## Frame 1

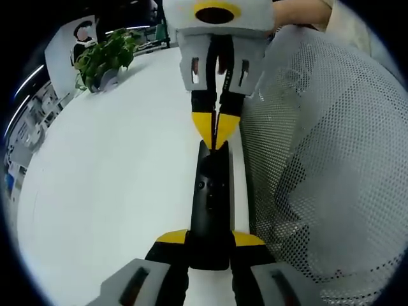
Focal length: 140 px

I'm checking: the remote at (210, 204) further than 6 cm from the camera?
yes
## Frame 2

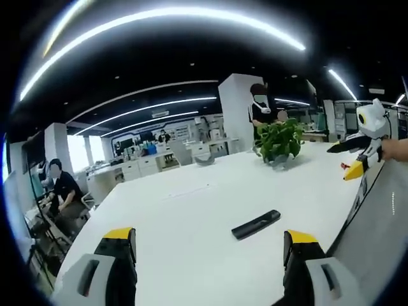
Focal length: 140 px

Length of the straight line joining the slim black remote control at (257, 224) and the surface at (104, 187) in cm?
344.8 cm
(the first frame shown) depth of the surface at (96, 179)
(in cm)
15.9 cm
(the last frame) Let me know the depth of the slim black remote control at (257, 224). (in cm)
32.6 cm
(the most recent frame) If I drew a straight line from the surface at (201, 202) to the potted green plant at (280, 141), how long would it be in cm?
59.7 cm
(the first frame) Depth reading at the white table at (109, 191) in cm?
14.9 cm
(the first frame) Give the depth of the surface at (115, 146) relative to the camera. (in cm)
19.6 cm
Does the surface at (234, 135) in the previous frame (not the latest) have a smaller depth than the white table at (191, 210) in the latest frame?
yes
